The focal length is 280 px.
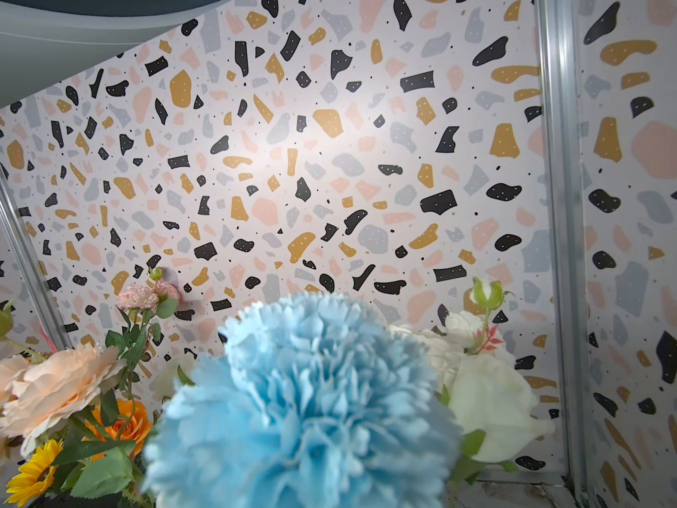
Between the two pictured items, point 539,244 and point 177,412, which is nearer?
point 177,412

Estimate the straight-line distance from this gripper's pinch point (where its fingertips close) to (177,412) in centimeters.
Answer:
4.2

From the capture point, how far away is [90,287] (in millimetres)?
689

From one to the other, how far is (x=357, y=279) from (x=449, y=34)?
41.0cm

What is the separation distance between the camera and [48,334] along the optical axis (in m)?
0.705

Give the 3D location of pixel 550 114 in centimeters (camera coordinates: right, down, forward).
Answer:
(31.3, -19.4, 46.5)

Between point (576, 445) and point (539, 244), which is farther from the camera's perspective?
point (576, 445)

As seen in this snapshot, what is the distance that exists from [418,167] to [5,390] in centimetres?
60.9

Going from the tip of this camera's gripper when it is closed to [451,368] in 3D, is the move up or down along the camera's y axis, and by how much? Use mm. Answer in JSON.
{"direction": "down", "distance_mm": 30}

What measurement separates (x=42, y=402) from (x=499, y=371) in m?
0.383

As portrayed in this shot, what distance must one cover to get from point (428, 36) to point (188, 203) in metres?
0.545

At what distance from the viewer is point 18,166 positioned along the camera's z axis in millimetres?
630

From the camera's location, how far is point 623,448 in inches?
18.57

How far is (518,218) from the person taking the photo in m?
0.512

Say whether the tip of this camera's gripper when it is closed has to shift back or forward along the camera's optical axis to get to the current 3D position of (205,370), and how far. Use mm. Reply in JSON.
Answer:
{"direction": "back", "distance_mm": 20}

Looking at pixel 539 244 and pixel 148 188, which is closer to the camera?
pixel 539 244

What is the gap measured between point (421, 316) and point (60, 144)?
2.965 ft

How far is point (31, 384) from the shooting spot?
0.236 metres

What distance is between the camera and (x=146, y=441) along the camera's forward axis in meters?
0.075

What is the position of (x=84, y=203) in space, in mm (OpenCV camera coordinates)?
(-633, -116, 635)

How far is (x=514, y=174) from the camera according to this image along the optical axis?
1.635ft

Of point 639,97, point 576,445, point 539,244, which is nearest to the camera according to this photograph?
point 639,97

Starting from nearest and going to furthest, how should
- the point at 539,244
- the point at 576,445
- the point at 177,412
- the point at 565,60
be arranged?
the point at 177,412
the point at 565,60
the point at 539,244
the point at 576,445

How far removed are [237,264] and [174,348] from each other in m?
0.297

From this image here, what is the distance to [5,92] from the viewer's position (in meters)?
0.550

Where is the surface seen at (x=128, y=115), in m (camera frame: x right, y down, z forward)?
(-0.466, -0.286, 0.575)

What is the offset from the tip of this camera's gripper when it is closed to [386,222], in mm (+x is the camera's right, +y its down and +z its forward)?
(97, -106, 455)
